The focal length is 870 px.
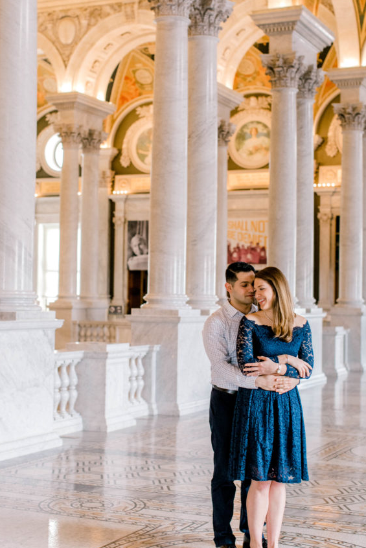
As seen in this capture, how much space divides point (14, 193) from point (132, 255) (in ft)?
57.8

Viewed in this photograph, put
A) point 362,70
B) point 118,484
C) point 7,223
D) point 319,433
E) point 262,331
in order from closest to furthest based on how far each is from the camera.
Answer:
1. point 262,331
2. point 118,484
3. point 7,223
4. point 319,433
5. point 362,70

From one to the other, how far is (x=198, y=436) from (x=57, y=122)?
39.7 ft

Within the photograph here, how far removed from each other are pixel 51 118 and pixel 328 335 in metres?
13.2

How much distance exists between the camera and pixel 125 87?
1020 inches

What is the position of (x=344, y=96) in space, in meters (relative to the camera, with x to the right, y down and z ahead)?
(3.56, -3.90, 19.02)

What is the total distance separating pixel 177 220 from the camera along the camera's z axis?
436 inches

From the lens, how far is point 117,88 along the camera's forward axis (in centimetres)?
2565

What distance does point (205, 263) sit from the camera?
12.0 metres

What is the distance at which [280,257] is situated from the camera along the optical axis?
14.7m

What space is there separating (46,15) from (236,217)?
7950 millimetres

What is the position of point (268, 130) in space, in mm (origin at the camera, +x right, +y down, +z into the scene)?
(2464, -4134, 24899)

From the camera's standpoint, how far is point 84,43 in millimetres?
20060

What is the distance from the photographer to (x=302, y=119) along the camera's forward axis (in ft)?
52.2

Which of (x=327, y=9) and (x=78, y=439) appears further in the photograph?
(x=327, y=9)

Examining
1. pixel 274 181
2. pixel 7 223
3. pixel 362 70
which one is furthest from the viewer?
pixel 362 70

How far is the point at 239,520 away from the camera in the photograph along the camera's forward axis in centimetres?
559

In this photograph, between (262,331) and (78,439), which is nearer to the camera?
(262,331)

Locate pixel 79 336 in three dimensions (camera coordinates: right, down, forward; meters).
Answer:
(-2.26, 1.36, 18.90)

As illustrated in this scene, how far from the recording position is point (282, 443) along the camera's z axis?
14.2 ft

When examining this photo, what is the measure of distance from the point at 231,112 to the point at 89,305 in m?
9.05

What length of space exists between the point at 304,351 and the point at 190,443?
431 cm

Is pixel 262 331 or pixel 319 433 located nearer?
pixel 262 331
